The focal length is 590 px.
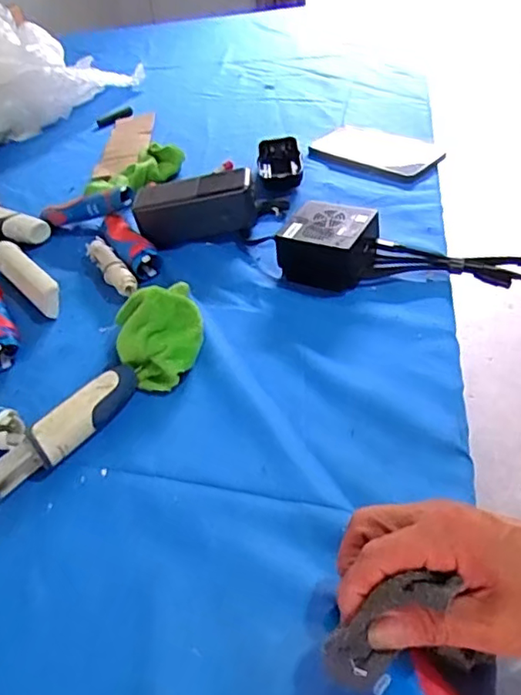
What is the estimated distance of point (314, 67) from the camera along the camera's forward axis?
100.7 cm

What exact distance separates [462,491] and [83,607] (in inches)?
9.65

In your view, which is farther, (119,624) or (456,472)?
(456,472)

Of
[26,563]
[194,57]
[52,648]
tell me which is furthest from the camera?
[194,57]

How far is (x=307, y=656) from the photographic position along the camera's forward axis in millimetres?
315

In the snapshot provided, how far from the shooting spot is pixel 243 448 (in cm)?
43.1

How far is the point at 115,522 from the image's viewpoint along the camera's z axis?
39.5cm

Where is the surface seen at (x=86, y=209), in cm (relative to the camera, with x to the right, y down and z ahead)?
(-20.0, -15.9, 67.7)

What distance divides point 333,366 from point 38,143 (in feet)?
2.280

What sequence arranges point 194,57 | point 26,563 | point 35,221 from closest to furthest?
point 26,563
point 35,221
point 194,57

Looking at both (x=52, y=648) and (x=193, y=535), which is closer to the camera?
(x=52, y=648)

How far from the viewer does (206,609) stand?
341 mm

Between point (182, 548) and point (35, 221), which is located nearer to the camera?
point (182, 548)

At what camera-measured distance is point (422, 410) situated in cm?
42.9

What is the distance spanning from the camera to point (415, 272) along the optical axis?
54.3 cm

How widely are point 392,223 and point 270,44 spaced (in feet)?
2.190

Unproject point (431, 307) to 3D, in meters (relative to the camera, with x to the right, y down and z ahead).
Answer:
(0.148, -0.034, 0.510)

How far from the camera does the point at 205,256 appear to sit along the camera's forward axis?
0.616 metres

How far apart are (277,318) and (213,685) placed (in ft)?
0.981

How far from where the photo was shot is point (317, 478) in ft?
1.315

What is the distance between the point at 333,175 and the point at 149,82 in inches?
21.56

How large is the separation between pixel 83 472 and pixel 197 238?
0.981 feet

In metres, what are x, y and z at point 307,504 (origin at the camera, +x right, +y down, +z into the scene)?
(0.031, 0.102, 0.385)
